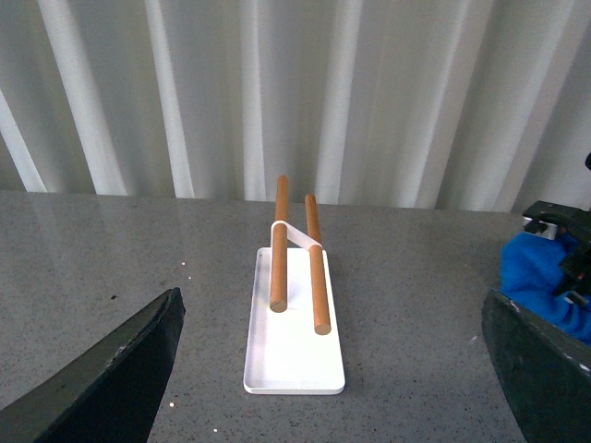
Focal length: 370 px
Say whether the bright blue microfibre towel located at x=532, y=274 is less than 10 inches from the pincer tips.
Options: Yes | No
No
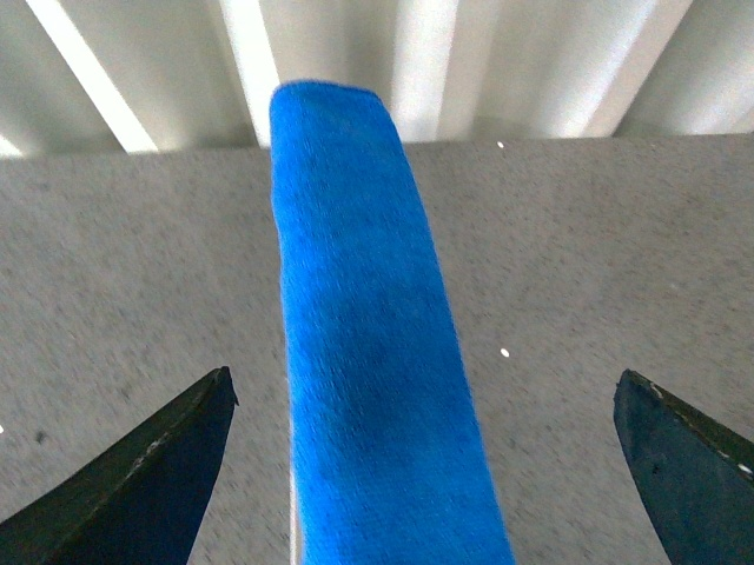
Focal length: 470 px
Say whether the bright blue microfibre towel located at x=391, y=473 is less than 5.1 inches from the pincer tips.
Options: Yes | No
Yes
